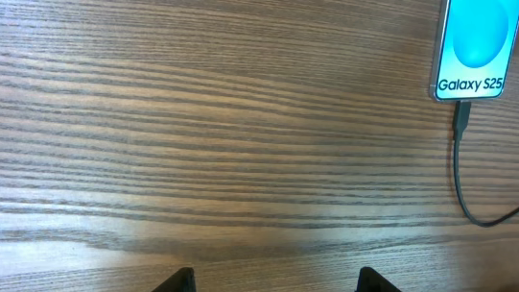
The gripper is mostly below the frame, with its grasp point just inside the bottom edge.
The hand-frame displacement from the fingertips to the phone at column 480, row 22 is 157 millimetres to the right, 72 millimetres up and 197 millimetres forward.
